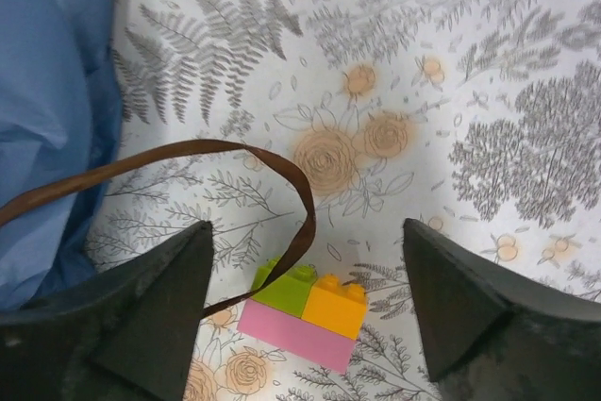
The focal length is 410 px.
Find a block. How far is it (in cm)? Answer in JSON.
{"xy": [292, 335], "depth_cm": 22.1}
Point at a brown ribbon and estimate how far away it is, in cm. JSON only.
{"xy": [48, 193], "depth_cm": 19.1}
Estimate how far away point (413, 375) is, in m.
0.240
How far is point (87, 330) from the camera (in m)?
0.067
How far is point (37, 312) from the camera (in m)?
0.066
